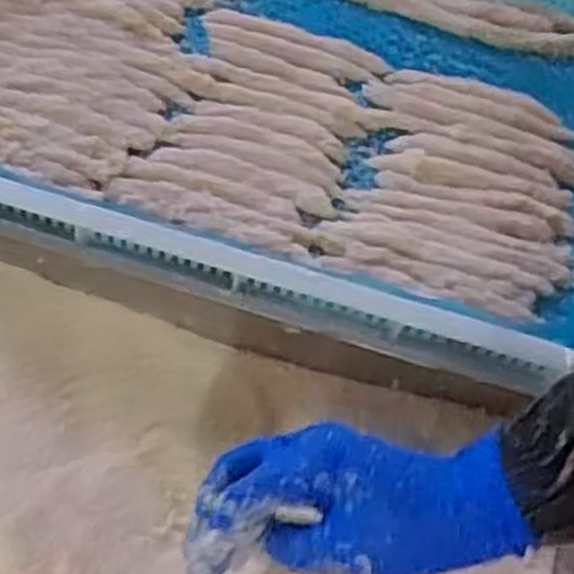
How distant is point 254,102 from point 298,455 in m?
0.282

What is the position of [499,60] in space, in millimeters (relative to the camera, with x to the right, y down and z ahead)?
(171, -181, 701)

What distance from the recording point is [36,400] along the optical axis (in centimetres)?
53.6

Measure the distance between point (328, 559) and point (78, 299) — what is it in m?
0.230

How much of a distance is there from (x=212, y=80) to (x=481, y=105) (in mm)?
200

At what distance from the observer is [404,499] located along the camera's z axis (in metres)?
0.432

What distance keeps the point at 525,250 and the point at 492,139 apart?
9.5 cm

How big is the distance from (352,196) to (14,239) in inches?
8.69

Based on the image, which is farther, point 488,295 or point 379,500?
point 488,295

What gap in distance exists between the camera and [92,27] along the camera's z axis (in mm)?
633

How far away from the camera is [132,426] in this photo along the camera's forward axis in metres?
0.549

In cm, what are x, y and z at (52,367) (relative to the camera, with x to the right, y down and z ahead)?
(-14.3, 4.8, 54.9)

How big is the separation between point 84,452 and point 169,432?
0.051 meters

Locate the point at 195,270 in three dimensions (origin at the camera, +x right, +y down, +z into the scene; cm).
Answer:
(-5.4, -1.0, 52.7)

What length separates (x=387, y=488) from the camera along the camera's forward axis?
0.432 m

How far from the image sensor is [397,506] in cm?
43.0

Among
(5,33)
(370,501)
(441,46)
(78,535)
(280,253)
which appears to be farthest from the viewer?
(441,46)

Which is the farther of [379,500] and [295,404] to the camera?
[295,404]

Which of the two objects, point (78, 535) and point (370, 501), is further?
point (78, 535)

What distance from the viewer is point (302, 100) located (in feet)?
2.061

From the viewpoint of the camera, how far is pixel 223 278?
1.735ft

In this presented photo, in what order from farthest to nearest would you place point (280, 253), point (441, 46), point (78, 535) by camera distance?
point (441, 46)
point (280, 253)
point (78, 535)

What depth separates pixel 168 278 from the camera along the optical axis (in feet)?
1.737
